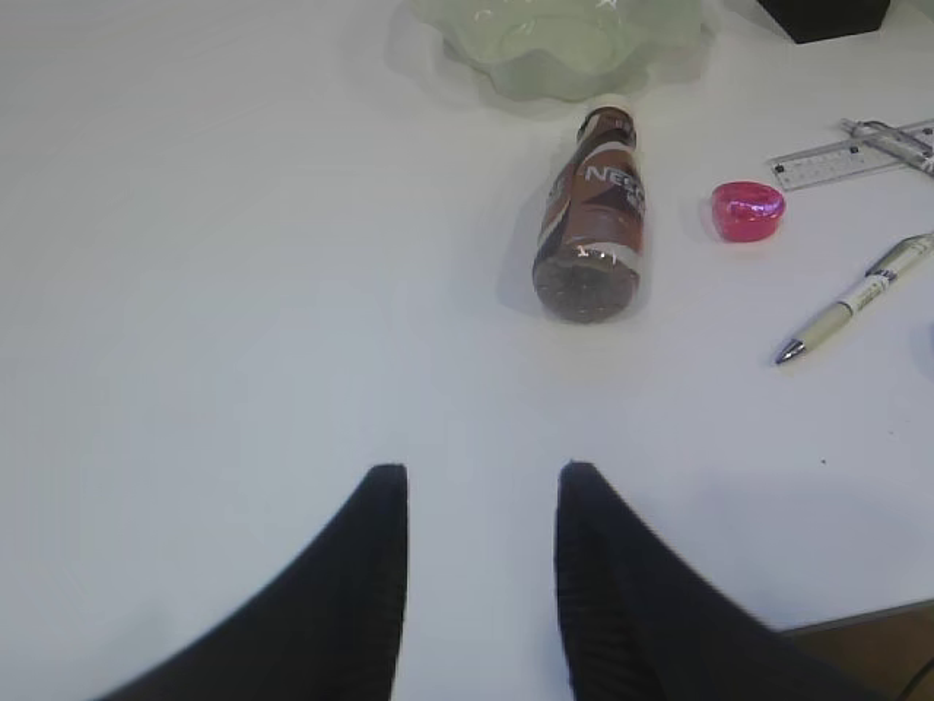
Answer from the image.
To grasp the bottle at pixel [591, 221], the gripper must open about 0.055 m.
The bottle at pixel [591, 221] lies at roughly 0.380 m from the camera.
